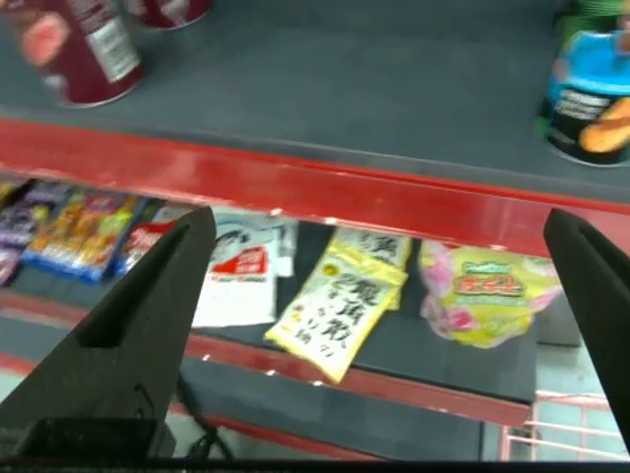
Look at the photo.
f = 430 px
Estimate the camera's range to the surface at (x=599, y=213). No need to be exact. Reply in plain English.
23cm or so.
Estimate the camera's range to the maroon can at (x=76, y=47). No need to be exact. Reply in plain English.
29cm or so.
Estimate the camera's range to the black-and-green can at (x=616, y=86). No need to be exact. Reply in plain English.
20cm or so.
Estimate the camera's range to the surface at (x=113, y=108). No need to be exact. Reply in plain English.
31cm or so.
